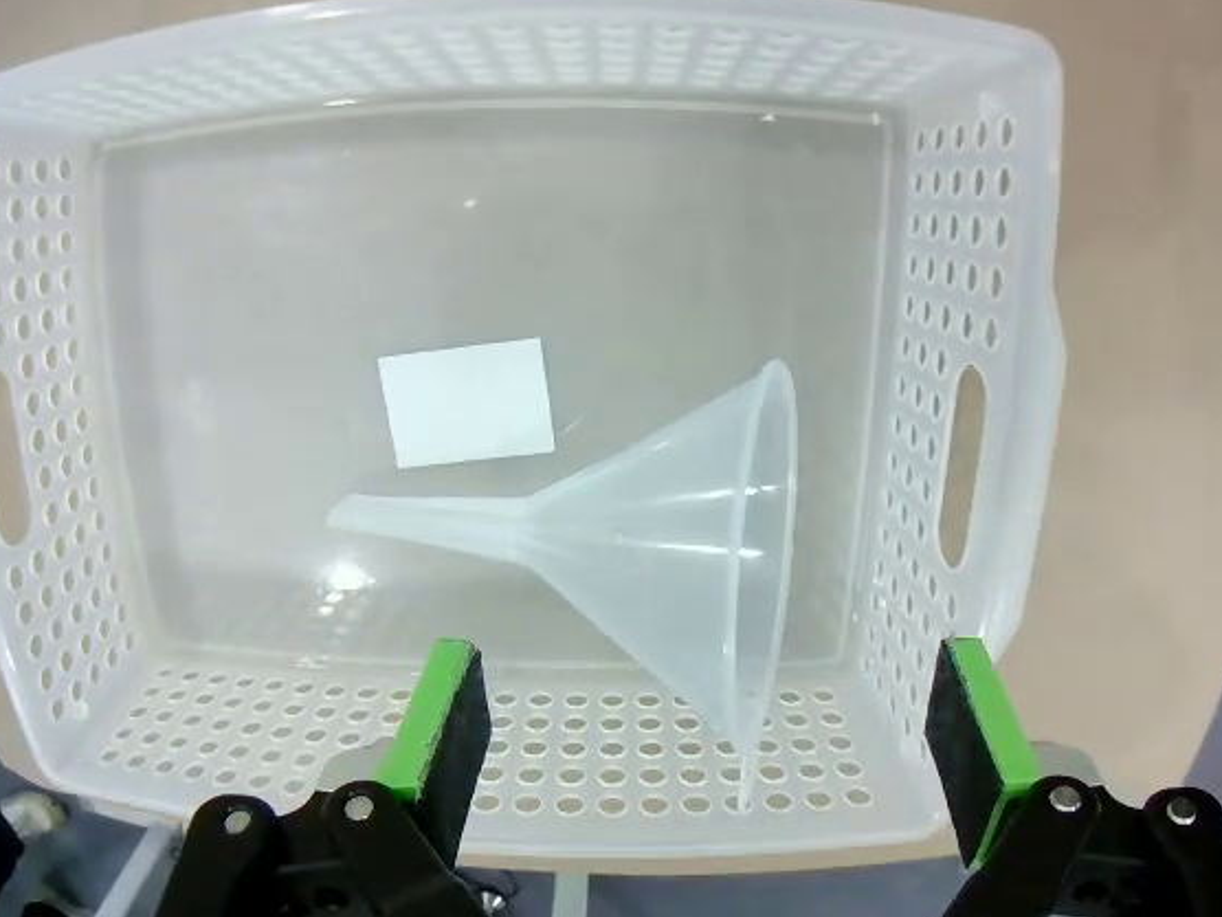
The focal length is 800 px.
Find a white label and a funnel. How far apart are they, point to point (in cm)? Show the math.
White label: at (467, 401), depth ≈ 23.8 cm
Funnel: at (678, 539), depth ≈ 24.0 cm
Difference across the image ≈ 7.7 cm
Depth difference = 24.0 - 23.8 = 0.2 cm
Straight-line distance = sqrt(difference across the image^2 + depth difference^2) = sqrt(7.7^2 + 0.2^2) = 7.7 cm
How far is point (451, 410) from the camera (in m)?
0.238
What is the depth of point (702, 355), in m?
0.240
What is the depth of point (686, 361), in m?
0.241
